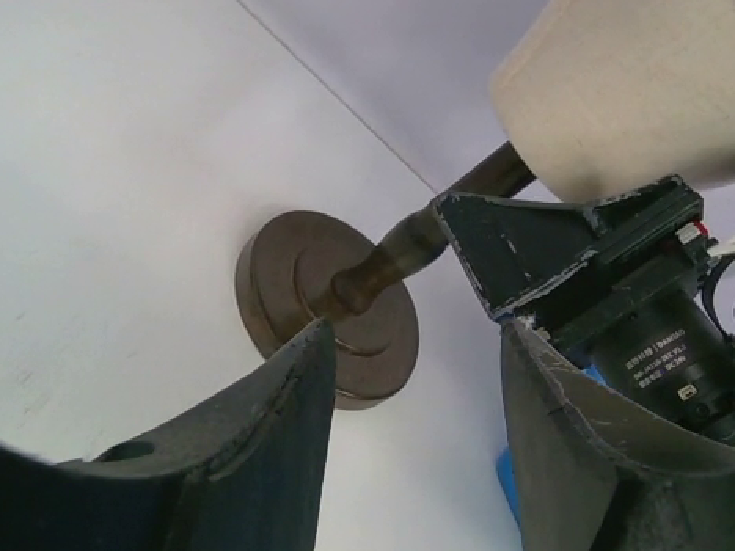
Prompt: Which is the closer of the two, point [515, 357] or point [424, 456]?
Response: Point [515, 357].

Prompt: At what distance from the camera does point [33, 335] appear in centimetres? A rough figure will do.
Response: Close to 31 cm.

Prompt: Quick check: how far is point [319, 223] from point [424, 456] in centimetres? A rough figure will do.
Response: The distance is about 19 cm.

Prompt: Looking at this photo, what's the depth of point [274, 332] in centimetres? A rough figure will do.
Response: I'd estimate 39 cm.

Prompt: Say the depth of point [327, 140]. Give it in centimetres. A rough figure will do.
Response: 58 cm or so.

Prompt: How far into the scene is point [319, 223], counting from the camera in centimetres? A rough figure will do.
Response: I'd estimate 47 cm.

